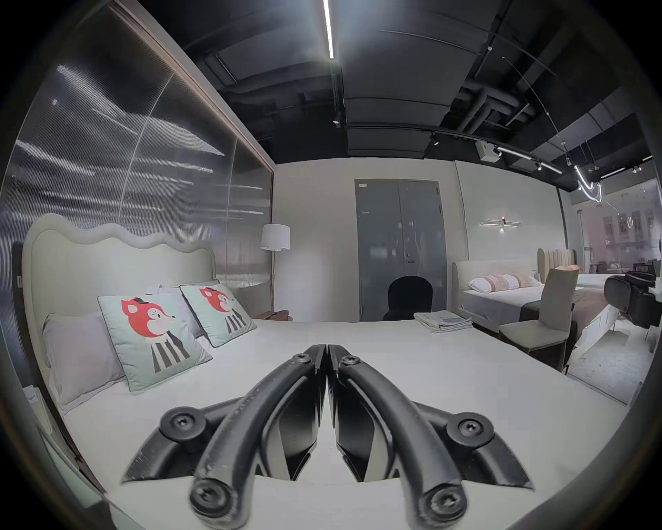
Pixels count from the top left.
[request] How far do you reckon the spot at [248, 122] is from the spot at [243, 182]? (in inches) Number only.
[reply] 76.1
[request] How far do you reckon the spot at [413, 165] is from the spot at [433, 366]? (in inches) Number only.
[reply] 128.8
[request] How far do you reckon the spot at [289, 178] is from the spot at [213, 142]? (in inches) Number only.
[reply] 67.5
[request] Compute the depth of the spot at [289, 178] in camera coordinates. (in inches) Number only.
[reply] 123.4
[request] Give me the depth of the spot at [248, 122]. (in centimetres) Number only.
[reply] 292.5
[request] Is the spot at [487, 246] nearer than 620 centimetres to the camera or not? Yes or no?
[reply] Yes.
